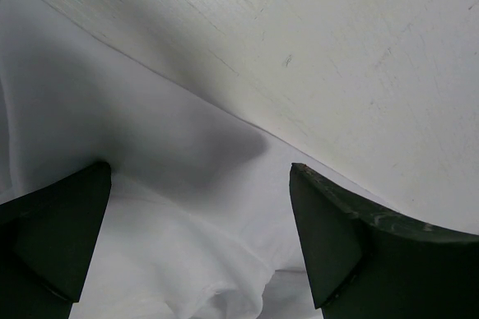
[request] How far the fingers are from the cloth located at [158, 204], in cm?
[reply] 4.1 cm
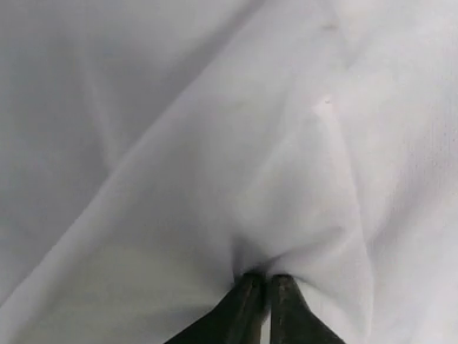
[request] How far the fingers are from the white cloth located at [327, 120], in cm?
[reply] 5.5 cm
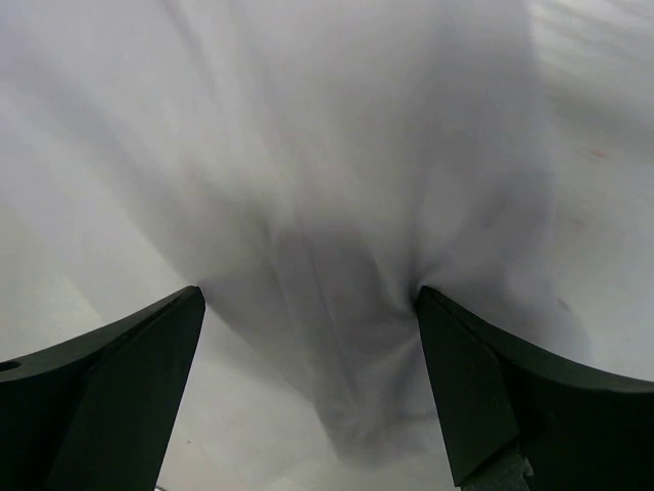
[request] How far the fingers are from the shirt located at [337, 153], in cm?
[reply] 5.3 cm
